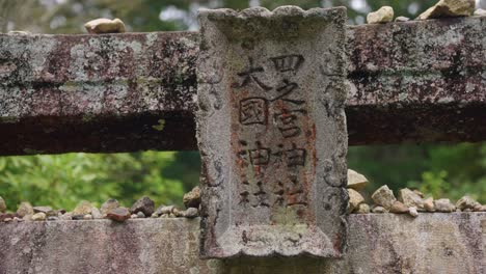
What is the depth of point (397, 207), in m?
2.82
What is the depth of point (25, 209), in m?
3.03
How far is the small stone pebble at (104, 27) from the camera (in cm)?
299.0
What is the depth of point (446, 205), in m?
2.83
